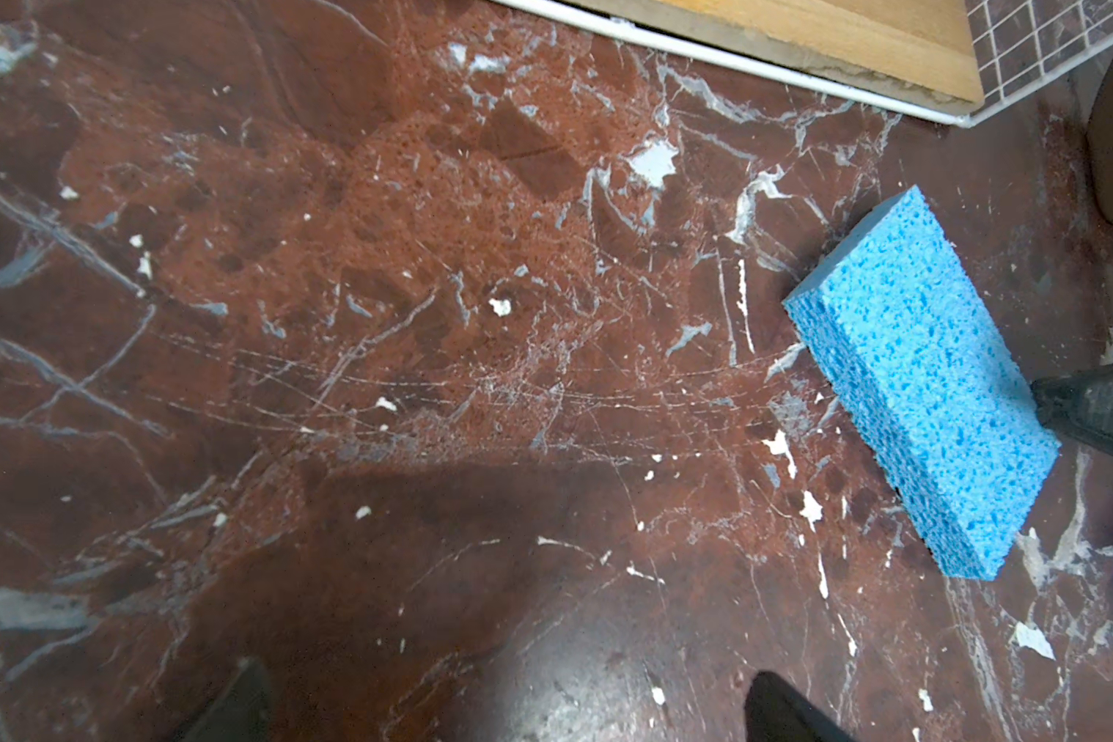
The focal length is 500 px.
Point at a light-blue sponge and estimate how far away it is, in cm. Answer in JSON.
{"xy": [891, 317], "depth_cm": 17.7}
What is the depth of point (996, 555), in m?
0.182
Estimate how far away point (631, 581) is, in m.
0.145
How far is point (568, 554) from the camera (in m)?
0.139
